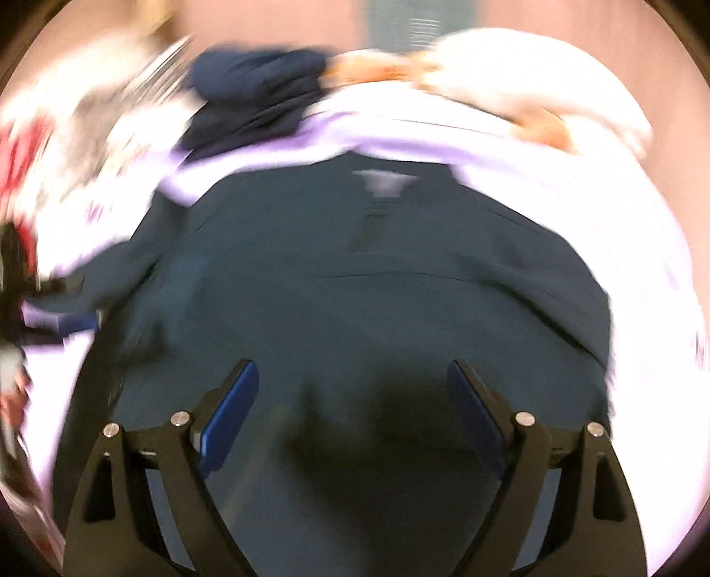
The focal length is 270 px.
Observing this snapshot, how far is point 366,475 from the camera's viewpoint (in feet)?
0.55

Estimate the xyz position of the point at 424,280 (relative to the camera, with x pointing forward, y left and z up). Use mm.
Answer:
(270, -70, 9)

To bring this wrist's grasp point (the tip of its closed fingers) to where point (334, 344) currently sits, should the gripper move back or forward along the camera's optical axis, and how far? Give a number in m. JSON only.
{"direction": "forward", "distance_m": 0.104}

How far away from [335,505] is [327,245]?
0.26 meters

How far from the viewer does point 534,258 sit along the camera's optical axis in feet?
0.90

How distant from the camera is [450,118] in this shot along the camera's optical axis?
419 mm

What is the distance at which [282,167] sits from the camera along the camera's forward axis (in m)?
0.41

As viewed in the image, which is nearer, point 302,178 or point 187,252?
point 187,252

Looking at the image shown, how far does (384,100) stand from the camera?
48.1 cm

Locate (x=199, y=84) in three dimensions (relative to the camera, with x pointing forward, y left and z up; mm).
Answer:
(391, 343, 449)

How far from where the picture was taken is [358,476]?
0.17 meters

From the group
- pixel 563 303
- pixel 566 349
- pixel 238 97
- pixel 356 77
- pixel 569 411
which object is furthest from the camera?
pixel 356 77

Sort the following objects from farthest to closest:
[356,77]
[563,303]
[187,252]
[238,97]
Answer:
1. [356,77]
2. [238,97]
3. [187,252]
4. [563,303]

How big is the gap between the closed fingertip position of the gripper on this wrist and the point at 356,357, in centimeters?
9.8

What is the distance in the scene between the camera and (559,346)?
20.4cm

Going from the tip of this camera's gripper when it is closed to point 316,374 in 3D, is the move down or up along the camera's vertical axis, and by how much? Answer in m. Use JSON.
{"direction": "down", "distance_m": 0.034}

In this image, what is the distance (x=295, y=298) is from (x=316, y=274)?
36 millimetres

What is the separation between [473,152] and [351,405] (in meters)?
0.39

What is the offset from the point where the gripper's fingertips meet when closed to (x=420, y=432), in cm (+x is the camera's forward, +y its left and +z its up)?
(5.4, -4.8, -7.3)

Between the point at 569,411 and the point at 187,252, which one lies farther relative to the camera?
the point at 187,252

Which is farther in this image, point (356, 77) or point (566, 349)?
point (356, 77)

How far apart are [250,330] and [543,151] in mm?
542

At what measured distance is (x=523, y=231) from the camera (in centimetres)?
30.5

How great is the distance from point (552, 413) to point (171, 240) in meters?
0.47

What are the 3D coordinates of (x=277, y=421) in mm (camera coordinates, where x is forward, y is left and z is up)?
(194, 64, -107)

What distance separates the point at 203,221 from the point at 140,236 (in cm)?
13.4

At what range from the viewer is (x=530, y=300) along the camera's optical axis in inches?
9.47
